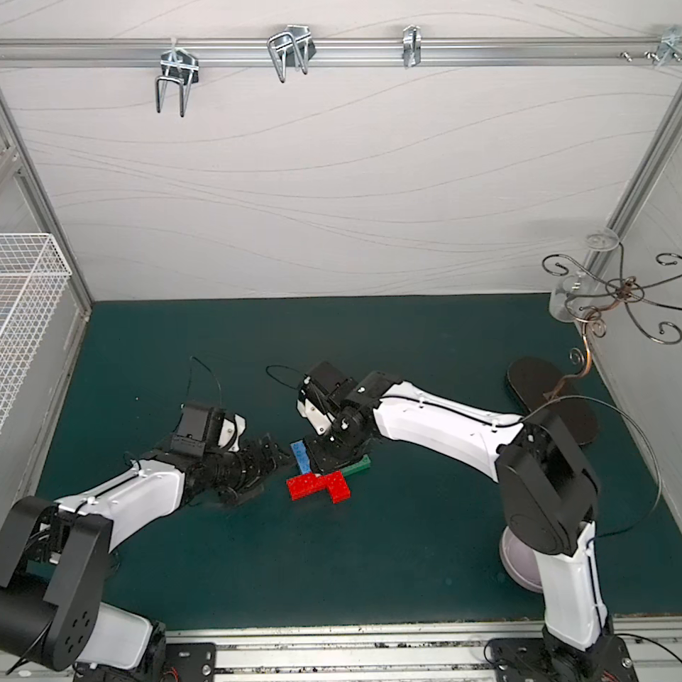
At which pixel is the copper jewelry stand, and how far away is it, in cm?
(561, 403), 104.0 cm
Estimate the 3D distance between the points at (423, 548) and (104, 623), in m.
0.519
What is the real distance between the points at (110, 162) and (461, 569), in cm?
96.8
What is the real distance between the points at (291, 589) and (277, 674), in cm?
11.7
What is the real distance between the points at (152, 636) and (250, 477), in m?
0.243
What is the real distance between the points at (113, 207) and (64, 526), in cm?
74.3
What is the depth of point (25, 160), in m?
0.963
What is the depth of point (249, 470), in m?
0.803
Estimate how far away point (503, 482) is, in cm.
52.3
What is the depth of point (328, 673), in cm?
76.3
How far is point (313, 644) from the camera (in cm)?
78.7
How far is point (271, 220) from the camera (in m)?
1.106
